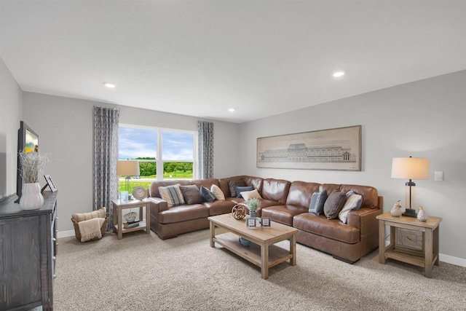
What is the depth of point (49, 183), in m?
2.93
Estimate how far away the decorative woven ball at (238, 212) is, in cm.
332.0
